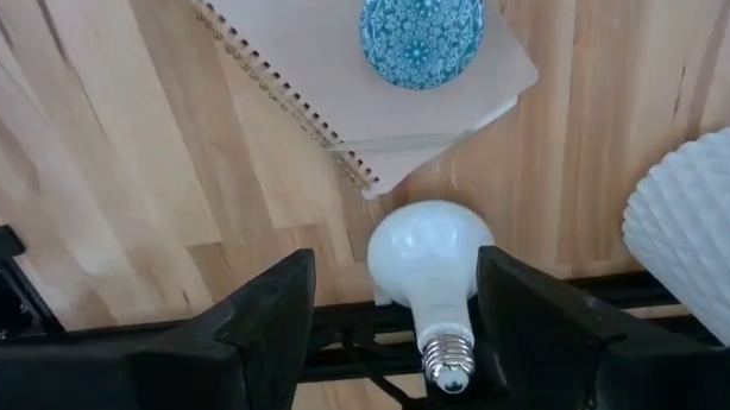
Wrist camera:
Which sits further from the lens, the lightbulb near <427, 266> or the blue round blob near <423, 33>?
lightbulb
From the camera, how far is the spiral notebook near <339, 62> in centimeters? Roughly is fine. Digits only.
23
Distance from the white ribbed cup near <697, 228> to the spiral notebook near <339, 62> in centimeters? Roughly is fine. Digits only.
23
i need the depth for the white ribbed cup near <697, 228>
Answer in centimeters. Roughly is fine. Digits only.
23
